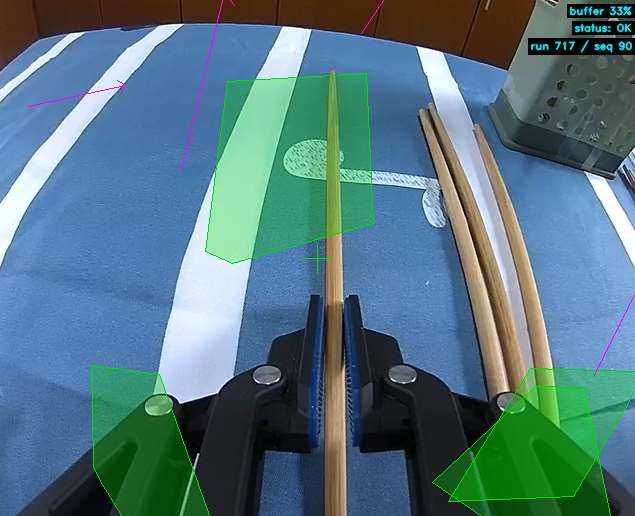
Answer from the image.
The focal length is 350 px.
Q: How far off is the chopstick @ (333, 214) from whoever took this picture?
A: 15.5 cm
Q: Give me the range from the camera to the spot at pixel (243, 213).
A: 15.3 cm
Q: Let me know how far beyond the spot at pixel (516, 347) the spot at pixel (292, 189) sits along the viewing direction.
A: 3.8 cm
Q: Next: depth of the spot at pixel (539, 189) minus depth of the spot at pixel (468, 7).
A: -77.6 cm
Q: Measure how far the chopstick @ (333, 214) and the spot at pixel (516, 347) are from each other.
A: 10.0 cm
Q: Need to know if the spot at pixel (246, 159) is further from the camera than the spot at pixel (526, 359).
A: yes
